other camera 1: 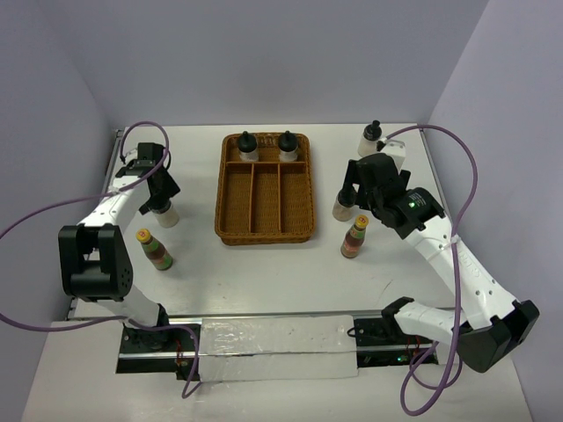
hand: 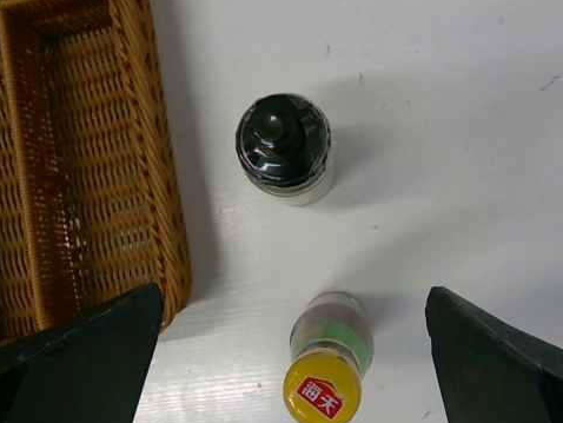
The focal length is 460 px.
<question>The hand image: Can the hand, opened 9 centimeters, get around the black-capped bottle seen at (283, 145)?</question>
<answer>yes</answer>
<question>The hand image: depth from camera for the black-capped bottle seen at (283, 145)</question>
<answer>approximately 25.4 centimeters</answer>
